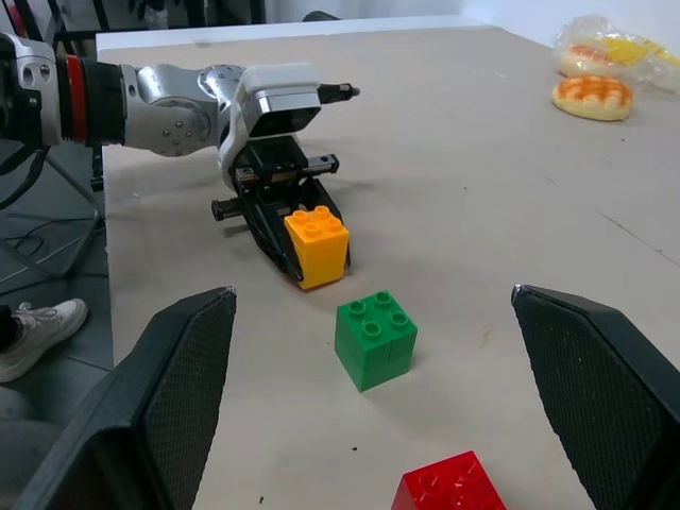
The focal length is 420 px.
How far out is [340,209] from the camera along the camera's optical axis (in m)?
0.343

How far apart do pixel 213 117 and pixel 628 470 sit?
317 mm

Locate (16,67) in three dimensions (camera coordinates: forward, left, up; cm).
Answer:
(25.0, 19.2, 11.2)

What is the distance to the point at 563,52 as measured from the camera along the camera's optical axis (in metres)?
0.678

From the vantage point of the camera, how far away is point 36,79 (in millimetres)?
255

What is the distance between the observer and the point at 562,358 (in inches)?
3.21

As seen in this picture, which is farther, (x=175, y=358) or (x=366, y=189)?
(x=366, y=189)

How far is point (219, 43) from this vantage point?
0.703 m

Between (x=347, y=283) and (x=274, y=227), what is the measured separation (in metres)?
0.060

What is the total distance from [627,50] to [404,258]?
0.575 metres

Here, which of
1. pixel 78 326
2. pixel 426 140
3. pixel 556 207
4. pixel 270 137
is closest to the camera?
pixel 270 137

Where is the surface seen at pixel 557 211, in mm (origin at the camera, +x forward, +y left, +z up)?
(351, -185, 35)

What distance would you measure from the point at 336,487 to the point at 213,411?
0.123m

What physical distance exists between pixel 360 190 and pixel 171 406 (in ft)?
1.027

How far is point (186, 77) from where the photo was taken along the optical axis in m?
0.307

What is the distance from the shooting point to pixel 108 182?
0.362 meters

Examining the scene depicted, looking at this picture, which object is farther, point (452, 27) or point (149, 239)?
point (452, 27)

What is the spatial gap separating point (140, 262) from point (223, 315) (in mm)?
227

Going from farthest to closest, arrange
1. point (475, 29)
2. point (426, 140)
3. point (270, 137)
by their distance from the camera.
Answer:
point (475, 29) > point (426, 140) > point (270, 137)

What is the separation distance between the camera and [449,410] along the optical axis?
0.210m

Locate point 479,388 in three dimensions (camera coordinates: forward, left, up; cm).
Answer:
(22.0, -7.5, -7.0)

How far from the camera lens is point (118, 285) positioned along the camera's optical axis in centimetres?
27.0

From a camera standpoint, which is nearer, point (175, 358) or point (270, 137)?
point (175, 358)
